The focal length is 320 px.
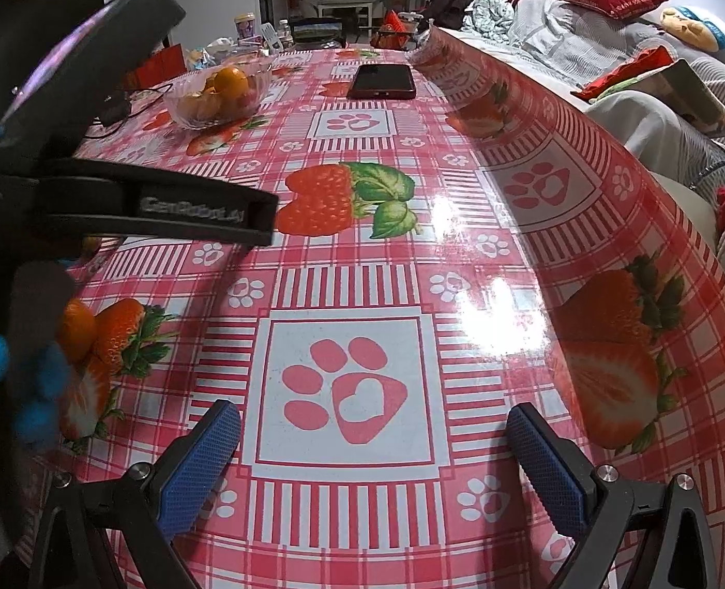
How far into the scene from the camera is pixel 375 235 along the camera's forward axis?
166 mm

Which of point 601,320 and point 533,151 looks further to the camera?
point 533,151

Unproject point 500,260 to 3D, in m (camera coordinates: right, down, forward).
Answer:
(0.071, -0.018, 0.153)

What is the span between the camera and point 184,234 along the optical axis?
0.279ft

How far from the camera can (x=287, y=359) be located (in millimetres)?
125

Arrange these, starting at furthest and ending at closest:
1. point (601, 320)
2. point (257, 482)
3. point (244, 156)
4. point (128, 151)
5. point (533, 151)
point (128, 151) > point (244, 156) > point (533, 151) > point (601, 320) > point (257, 482)

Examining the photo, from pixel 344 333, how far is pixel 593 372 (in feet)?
0.362

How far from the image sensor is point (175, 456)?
70mm

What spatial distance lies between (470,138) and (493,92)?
0.079 metres

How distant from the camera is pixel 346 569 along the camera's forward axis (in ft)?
0.244

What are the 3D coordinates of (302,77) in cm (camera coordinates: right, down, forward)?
(-8.9, -31.9, 38.4)

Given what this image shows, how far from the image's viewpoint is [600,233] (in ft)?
0.433

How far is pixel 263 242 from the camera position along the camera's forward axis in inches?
4.12

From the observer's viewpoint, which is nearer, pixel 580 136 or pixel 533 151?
pixel 580 136

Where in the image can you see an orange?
(76, 329)

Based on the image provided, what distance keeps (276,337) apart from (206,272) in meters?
0.060

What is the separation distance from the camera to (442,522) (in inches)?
3.30

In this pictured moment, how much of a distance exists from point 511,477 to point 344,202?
164 mm
